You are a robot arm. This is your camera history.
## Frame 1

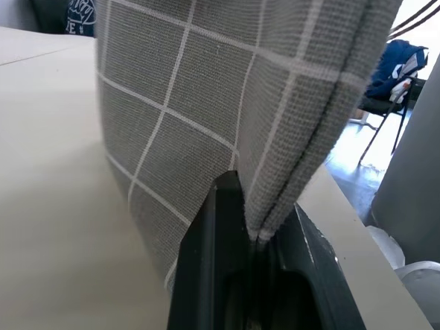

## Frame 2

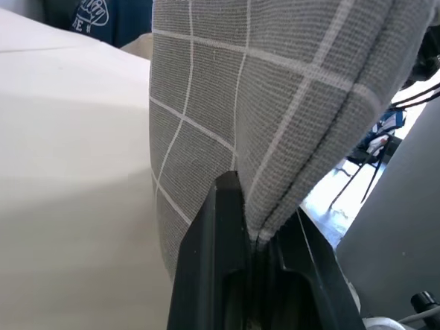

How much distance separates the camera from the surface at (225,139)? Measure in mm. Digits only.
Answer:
110
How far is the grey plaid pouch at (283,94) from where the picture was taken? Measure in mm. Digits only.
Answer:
66
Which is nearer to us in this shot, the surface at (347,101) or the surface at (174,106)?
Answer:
surface at (347,101)
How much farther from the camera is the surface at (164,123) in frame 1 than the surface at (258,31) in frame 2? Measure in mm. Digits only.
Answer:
34
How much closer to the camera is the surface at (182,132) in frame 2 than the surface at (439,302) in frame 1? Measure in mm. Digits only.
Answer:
157
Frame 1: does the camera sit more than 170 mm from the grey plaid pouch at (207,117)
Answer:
No.
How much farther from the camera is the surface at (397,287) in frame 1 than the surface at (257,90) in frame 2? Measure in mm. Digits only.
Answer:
72
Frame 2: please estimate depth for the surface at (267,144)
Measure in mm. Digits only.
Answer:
66
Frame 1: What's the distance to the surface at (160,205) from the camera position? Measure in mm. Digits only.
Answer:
124
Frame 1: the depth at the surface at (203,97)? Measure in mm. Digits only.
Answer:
106
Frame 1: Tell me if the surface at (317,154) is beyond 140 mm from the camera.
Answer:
No.
